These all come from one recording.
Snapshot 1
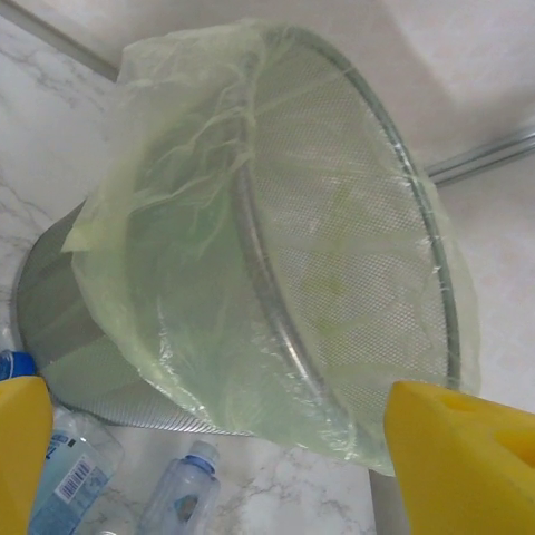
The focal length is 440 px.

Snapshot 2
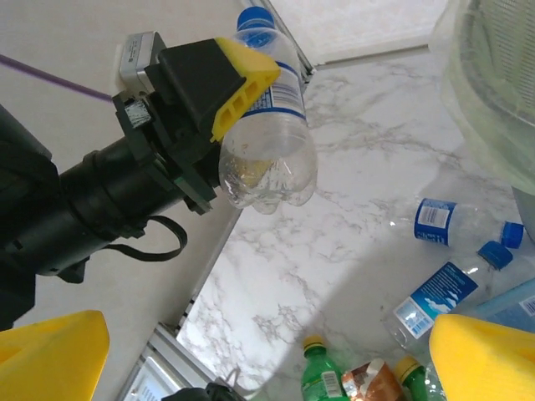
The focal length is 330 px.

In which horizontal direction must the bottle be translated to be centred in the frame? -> Left
